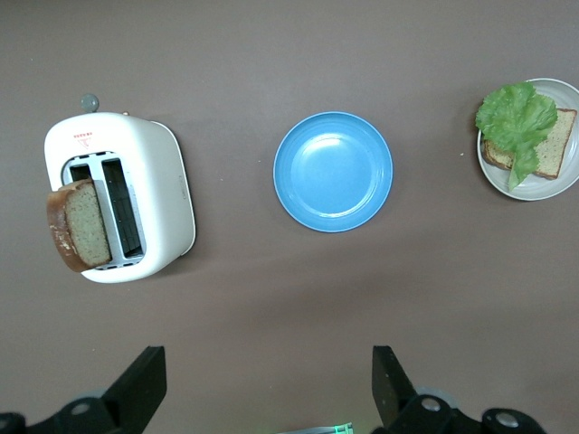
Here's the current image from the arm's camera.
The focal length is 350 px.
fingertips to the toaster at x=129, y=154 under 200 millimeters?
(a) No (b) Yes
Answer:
(a) No
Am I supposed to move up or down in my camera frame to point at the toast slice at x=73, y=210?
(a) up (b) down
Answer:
(a) up
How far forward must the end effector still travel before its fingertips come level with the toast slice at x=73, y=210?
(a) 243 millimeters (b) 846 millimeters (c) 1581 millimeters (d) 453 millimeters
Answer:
(a) 243 millimeters
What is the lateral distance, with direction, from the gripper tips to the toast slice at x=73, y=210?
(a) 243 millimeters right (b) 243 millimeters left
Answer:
(b) 243 millimeters left
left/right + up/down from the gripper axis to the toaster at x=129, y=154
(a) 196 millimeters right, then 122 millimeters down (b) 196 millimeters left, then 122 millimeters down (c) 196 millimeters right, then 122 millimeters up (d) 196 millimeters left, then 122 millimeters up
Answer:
(d) 196 millimeters left, then 122 millimeters up
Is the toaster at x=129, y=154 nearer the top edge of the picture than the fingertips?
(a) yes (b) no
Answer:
(a) yes
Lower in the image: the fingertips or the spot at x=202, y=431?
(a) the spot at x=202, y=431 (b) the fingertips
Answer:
(a) the spot at x=202, y=431
